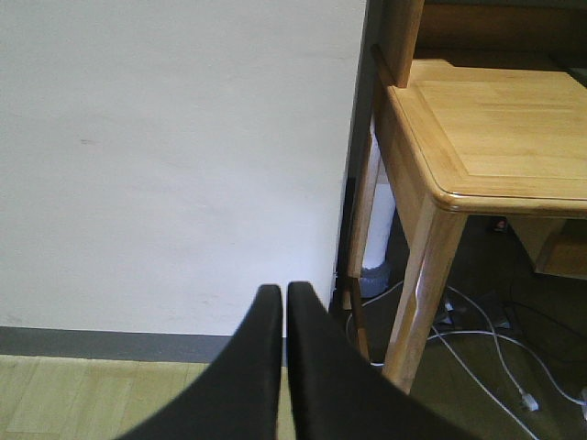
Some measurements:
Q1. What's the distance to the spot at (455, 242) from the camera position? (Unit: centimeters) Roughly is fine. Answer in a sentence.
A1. The spot at (455, 242) sits 54 cm from the camera.

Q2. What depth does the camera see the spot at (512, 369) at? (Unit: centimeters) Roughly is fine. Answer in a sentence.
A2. Along the camera's viewing axis, the spot at (512, 369) is 119 cm out.

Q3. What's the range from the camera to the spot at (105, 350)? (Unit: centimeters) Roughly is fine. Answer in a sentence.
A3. From where the picture was taken, the spot at (105, 350) is about 113 cm away.

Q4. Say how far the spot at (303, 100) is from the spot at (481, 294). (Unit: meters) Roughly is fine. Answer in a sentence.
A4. A straight line from the spot at (303, 100) to the spot at (481, 294) would be 0.98 m long.

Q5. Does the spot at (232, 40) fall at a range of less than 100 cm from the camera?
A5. yes

